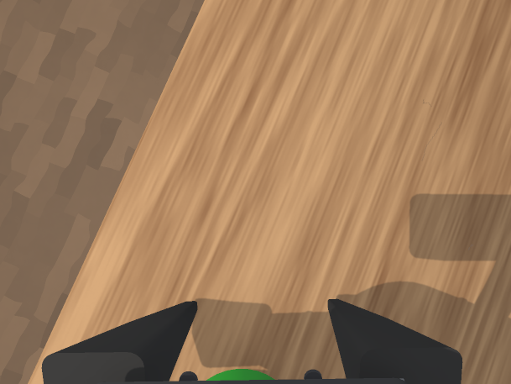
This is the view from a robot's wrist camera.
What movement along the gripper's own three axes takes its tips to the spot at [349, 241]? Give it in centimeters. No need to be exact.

right by 4 cm; up by 3 cm; forward by 2 cm

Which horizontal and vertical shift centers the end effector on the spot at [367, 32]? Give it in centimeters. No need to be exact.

right by 6 cm; up by 14 cm

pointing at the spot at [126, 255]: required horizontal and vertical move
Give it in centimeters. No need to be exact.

left by 7 cm; up by 2 cm

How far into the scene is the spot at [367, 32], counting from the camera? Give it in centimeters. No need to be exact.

18 cm

